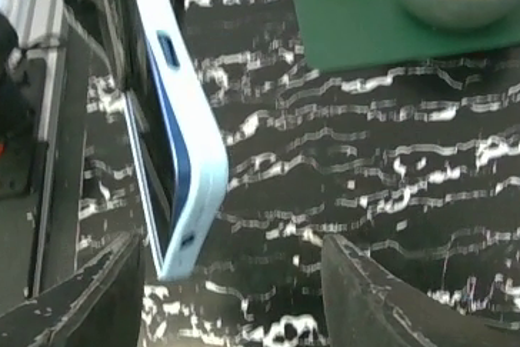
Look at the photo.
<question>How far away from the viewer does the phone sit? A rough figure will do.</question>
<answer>17 centimetres</answer>
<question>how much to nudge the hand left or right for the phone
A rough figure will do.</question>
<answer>left: 2 centimetres</answer>
